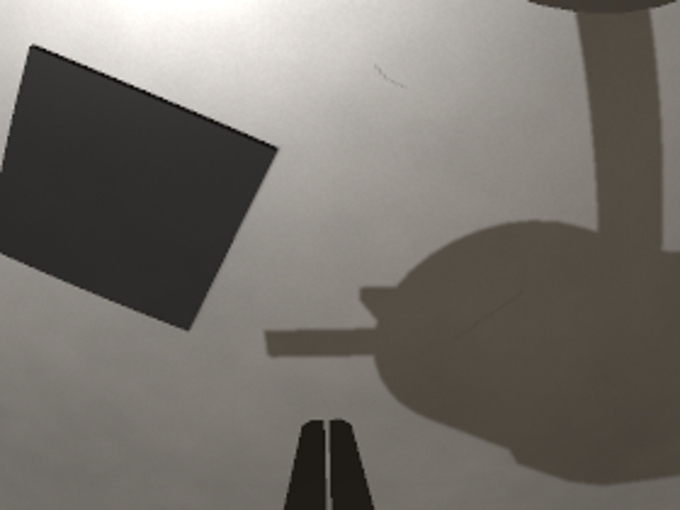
Q1. quick q: the tile at pixel column 120, row 188 under 0.21 m from the cam?
A1. Yes

Q2. What is the distance between the camera and the spot at pixel column 574, row 377?
A2. I'd say 0.18 m.

Q3. How far is the spot at pixel column 248, row 57 located from the tile at pixel column 120, row 188?
A3. Approximately 0.04 m.

Q4. Camera distance of the spot at pixel column 171, row 239?
A4. Estimated at 0.15 m.

Q5. From the camera, how far is the spot at pixel column 627, row 163?
A5. Close to 0.14 m.

Q6. If I'm looking through this camera, how far away is the spot at pixel column 15, row 144?
A6. Looks like 0.14 m.

Q7. Is it the spot at pixel column 248, row 57 or the spot at pixel column 61, row 479 that's closer to the camera?
A7. The spot at pixel column 248, row 57 sits closer.

